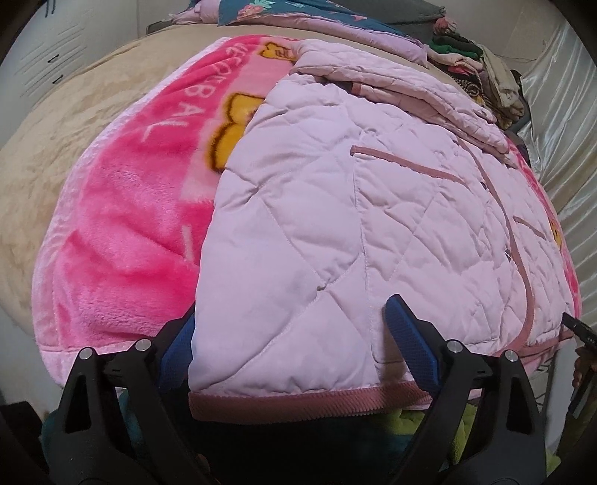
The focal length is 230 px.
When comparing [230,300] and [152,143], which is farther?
[152,143]

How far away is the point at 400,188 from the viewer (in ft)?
0.511

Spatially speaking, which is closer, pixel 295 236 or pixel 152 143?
pixel 295 236

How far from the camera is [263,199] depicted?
130 mm

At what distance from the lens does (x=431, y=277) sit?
0.121 m

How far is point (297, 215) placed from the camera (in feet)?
0.420

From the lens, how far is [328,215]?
13.2 centimetres

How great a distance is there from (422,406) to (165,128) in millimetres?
294

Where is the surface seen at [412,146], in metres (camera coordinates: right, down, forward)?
(0.120, -0.094, 0.205)

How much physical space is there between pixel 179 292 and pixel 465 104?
52.1 cm

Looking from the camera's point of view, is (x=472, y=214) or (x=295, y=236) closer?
(x=295, y=236)

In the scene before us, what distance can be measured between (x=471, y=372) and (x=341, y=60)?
1.246 feet

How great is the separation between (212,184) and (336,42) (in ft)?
3.401

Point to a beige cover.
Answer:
(75,130)

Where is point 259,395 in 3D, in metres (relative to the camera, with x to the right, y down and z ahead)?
(-0.015, 0.065, 0.076)

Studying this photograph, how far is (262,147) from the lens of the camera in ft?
0.510

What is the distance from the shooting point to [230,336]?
0.086 metres

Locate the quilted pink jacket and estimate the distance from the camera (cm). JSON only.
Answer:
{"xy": [335, 223], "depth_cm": 13.1}

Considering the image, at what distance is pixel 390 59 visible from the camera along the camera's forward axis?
0.750 m

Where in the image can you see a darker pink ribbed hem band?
(298, 402)
